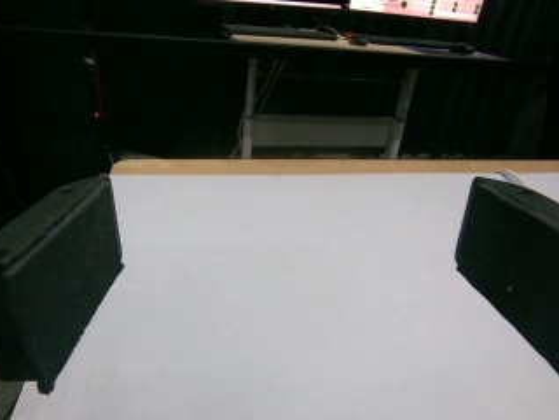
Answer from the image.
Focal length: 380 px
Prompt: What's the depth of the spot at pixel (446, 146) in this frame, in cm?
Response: 254.2 centimeters

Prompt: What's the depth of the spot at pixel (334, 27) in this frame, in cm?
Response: 174.0 centimeters

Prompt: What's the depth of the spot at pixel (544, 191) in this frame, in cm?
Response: 52.2 centimeters

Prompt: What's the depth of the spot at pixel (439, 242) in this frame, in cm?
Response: 37.0 centimeters

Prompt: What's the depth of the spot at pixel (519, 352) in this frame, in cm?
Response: 25.4 centimeters

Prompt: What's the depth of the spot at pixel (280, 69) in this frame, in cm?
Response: 207.1 centimeters

